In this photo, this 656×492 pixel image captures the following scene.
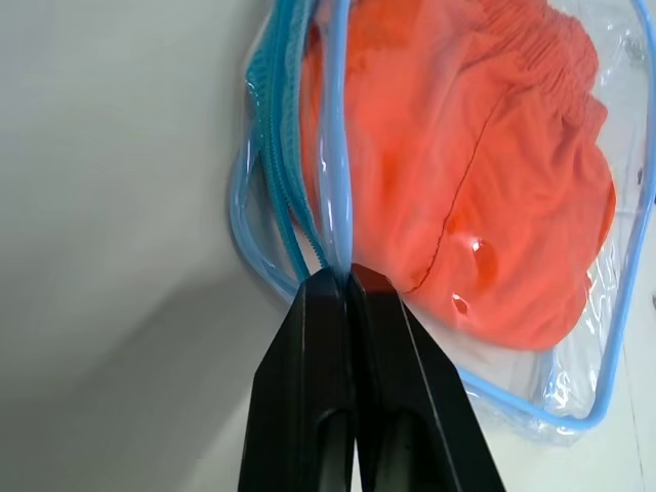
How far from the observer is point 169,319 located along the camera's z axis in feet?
0.370

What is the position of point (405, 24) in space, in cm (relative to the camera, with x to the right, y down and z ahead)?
(2.7, -7.2, 13.1)

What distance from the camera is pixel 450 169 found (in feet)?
0.468

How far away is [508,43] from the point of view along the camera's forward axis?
16.7cm

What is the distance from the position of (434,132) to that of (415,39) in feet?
0.103

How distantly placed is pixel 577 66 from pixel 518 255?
10.3 cm

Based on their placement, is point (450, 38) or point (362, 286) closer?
point (362, 286)

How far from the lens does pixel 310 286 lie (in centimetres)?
7.8

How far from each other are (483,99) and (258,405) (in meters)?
0.145

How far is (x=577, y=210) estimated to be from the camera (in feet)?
0.586

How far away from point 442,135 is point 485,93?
0.117ft

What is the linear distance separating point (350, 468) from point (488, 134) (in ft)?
0.450

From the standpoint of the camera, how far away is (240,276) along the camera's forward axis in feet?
0.413

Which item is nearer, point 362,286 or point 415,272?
point 362,286

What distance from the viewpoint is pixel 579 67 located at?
190mm

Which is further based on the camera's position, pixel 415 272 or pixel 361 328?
pixel 415 272

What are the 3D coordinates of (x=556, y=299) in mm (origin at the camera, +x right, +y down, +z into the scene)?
(100, 23, 171)

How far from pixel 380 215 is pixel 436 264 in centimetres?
3.2

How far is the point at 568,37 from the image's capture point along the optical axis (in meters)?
0.185

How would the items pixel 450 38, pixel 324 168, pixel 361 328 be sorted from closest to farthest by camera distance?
pixel 361 328 → pixel 324 168 → pixel 450 38

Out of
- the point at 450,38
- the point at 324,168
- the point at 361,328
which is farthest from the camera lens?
the point at 450,38

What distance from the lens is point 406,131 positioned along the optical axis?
12.8cm

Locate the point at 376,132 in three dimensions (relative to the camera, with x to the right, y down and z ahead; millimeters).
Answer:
(16, -33, 120)
